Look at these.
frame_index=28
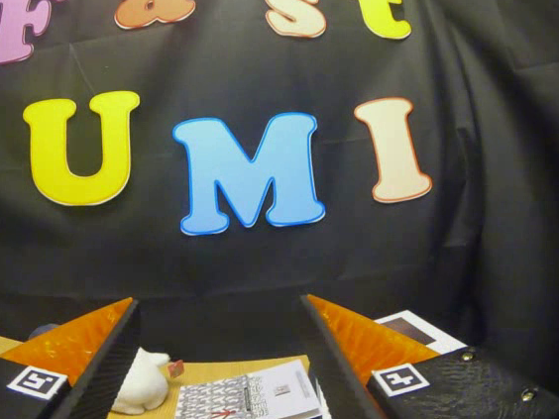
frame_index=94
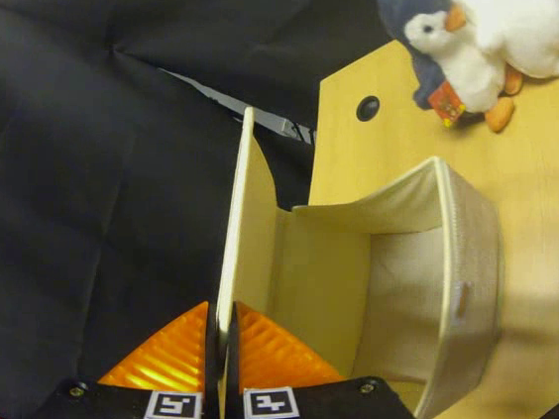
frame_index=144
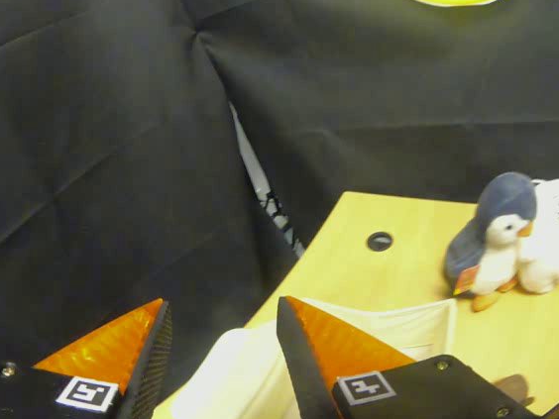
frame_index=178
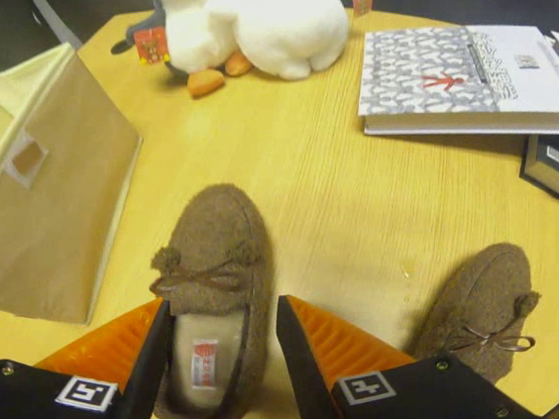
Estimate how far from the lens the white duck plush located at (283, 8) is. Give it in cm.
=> 28.2
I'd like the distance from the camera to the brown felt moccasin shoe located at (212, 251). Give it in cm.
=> 22.4
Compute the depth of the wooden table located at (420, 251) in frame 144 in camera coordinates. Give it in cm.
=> 59.0
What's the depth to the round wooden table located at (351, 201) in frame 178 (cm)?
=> 30.2
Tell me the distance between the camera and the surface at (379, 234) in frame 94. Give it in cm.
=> 44.7
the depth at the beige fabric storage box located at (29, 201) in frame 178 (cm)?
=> 19.2
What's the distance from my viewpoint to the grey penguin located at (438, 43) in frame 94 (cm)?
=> 25.8
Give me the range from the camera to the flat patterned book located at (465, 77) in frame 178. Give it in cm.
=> 27.5
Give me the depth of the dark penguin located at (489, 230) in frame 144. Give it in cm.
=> 38.3
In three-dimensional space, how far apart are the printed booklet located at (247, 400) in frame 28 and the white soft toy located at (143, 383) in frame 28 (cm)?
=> 18.1
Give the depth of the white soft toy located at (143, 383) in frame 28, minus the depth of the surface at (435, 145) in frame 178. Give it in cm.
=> 14.7
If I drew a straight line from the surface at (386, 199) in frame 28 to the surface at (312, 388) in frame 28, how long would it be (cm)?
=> 54.8
